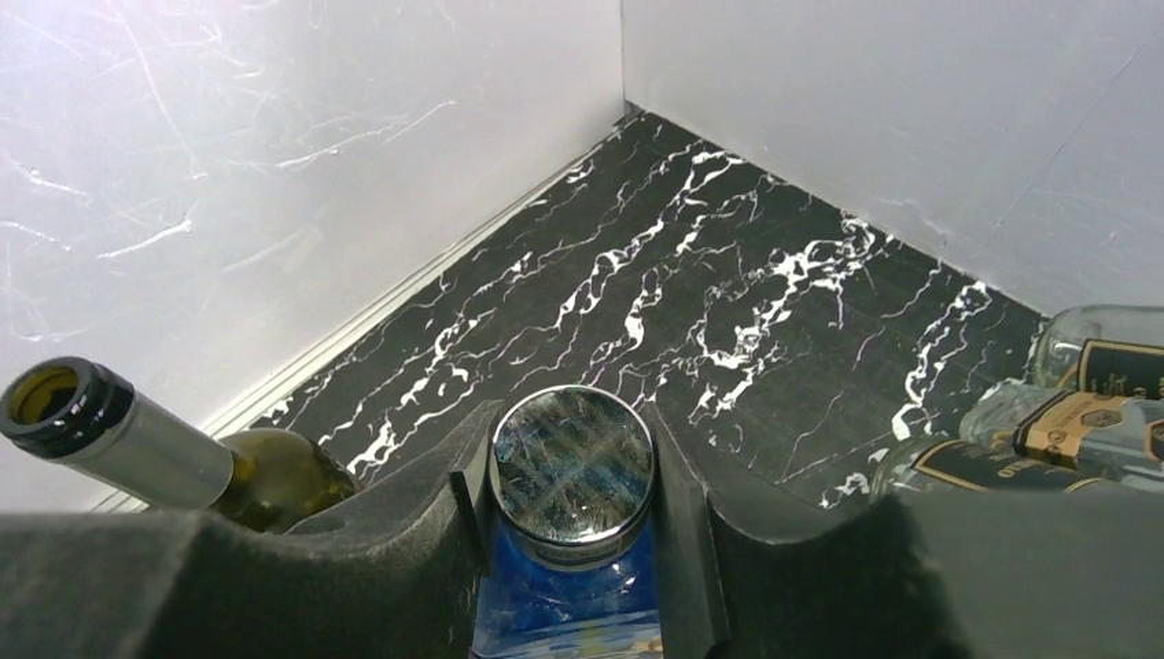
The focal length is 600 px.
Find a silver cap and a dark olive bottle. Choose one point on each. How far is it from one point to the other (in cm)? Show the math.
Silver cap: pixel (571, 466), depth ≈ 11.8 cm
Dark olive bottle: pixel (260, 474), depth ≈ 23.4 cm
Gap across the image ≈ 12.9 cm
Depth gap = 23.4 − 11.8 = 11.6 cm
Straight-line distance = √(gap across the image² + depth gap²) = √(12.9² + 11.6²) = 17.3 cm
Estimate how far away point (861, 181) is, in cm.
53.8
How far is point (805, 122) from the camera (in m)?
0.543
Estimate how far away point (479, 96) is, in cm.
54.9
